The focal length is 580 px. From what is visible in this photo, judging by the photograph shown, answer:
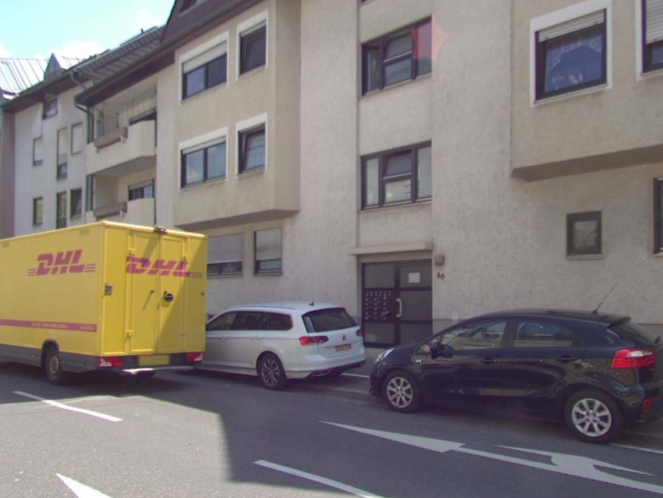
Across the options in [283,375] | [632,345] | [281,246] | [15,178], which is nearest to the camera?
[632,345]

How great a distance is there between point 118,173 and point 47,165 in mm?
5234

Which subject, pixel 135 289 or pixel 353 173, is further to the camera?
pixel 353 173

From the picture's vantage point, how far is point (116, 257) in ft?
29.7

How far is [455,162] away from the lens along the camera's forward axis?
486 inches

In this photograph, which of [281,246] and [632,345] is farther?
[281,246]

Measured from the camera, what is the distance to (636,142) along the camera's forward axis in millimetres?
9484

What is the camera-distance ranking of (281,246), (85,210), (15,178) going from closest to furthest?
(281,246), (85,210), (15,178)

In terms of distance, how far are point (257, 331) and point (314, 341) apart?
55.7 inches

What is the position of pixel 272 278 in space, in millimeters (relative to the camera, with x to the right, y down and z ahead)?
(-1684, 807, 16100)

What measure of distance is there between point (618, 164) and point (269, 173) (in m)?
8.53

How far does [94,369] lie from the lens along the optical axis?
8760mm

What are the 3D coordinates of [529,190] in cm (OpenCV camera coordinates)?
(377, -107, 1122)

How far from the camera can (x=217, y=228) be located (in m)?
17.9

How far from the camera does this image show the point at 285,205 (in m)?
15.4

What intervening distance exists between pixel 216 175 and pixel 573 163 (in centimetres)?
1076

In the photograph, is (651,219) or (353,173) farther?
(353,173)

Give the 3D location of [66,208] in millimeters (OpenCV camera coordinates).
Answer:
(-11759, -1752, 25261)

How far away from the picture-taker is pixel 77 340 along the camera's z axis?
9183mm

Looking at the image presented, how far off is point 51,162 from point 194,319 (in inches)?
789

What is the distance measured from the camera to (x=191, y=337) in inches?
395

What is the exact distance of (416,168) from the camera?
521 inches

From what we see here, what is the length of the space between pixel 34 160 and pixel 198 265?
21252 mm
